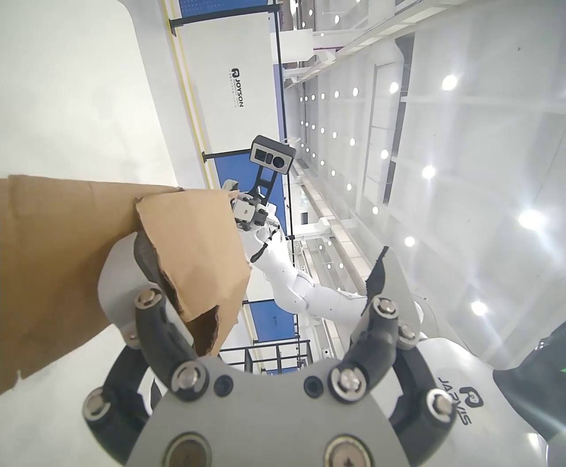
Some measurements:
From the spot at x=494, y=128, how far is the spot at x=481, y=235 in metres?
Answer:
1.76 metres
How far does the spot at x=210, y=164 lie from the point of view of this shot in metres?
Answer:
3.04 metres
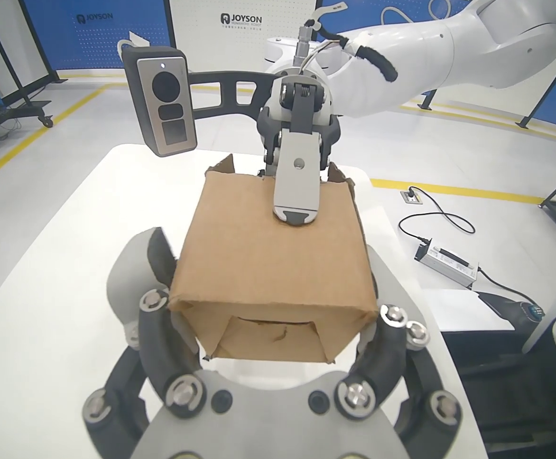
From the spot at x=69, y=53, how far is the spot at x=58, y=142 in metres?
Answer:
1.67 metres
How far does the spot at x=391, y=200 lie from the point of view of this shot in metres?
Answer:
1.54 metres
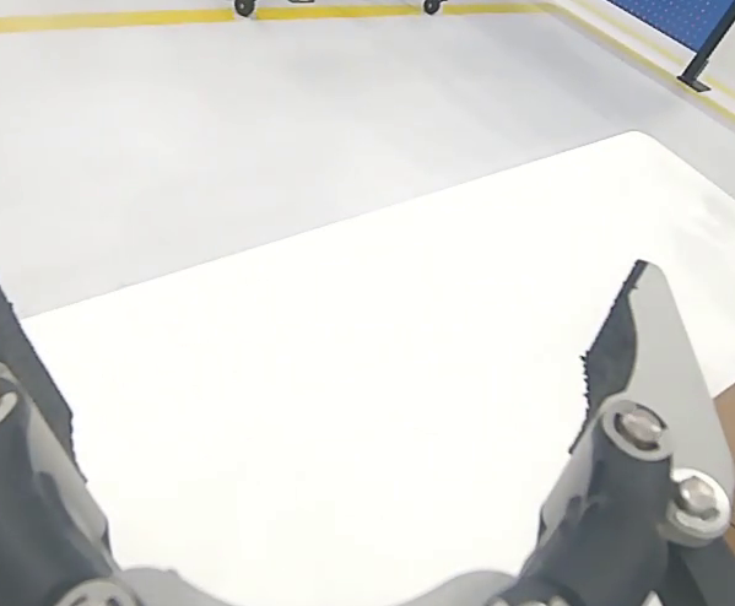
From the spot at x=90, y=190, how far is the spot at x=44, y=512 in metres?
Answer:
1.30 metres
How far does the spot at x=284, y=372 lie from the point of view of this shot in metres?
Answer:
0.34 metres
